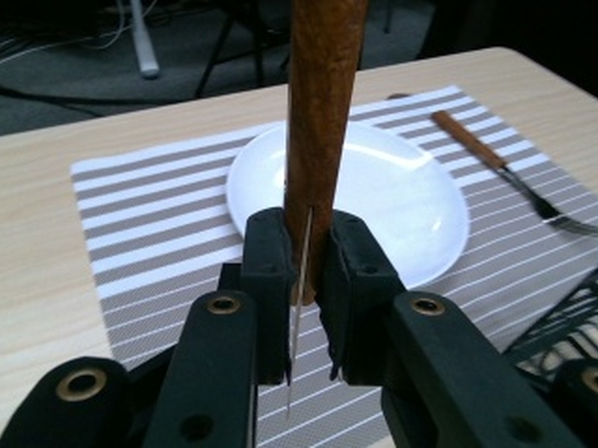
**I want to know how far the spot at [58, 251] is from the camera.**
about 29.4 cm

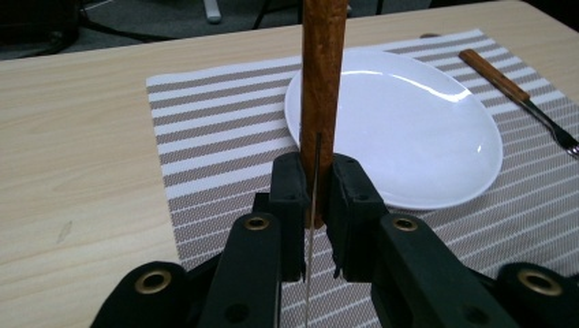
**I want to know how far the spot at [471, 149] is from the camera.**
about 27.3 cm

